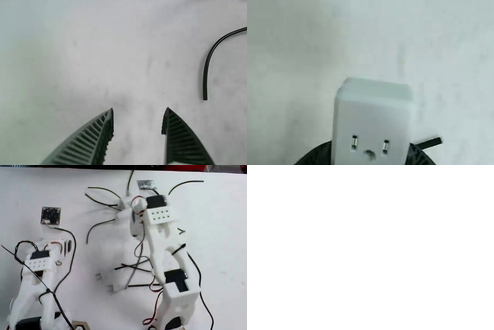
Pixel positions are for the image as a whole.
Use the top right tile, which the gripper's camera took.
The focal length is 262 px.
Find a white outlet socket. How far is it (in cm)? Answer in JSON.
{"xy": [372, 136], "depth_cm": 11.2}
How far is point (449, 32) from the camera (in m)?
0.18
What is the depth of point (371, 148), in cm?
11.4
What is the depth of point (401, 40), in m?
0.18
